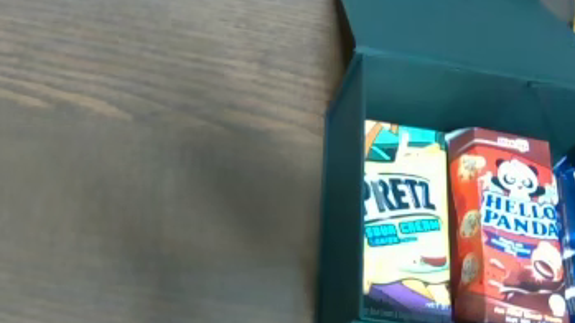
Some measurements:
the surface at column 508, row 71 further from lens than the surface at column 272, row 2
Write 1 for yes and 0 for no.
0
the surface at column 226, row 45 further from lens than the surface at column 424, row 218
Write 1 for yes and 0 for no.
1
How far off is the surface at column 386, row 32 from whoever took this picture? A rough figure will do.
about 40 centimetres
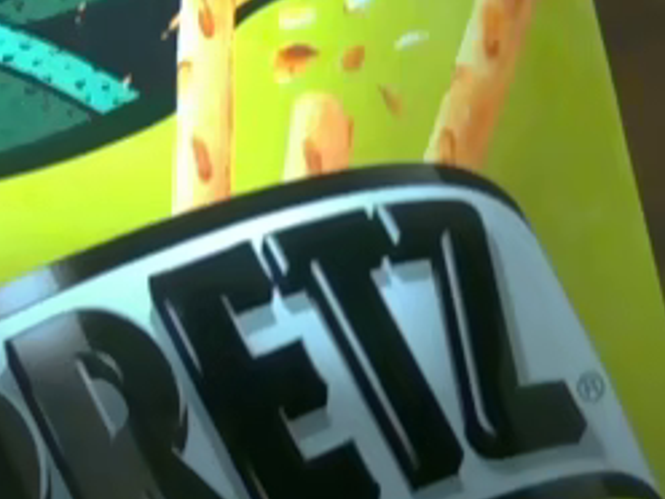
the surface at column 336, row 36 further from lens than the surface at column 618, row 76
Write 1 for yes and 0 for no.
0
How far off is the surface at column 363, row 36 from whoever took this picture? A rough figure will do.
about 7 centimetres
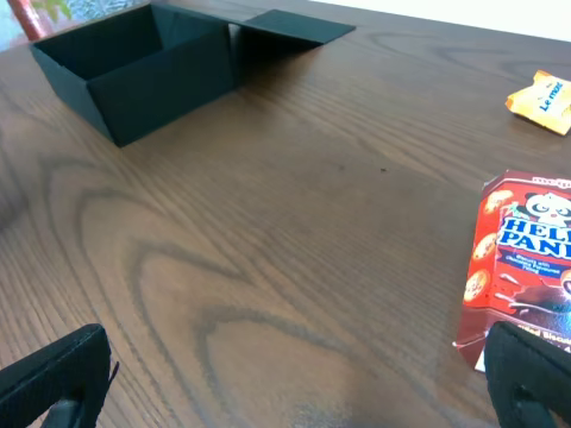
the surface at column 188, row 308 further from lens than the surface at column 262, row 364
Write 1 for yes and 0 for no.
1
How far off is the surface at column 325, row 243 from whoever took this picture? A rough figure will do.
about 30 centimetres
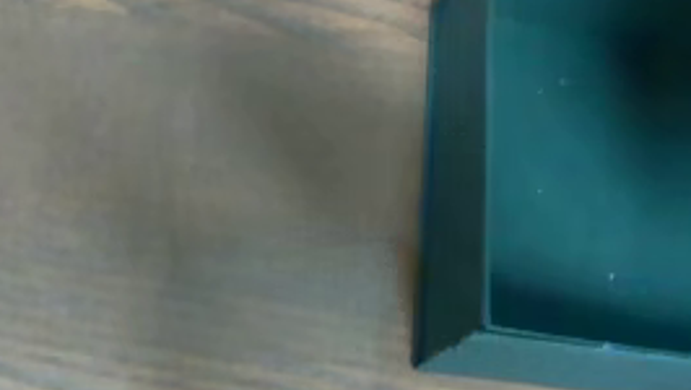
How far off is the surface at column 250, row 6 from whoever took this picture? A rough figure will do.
about 41 centimetres
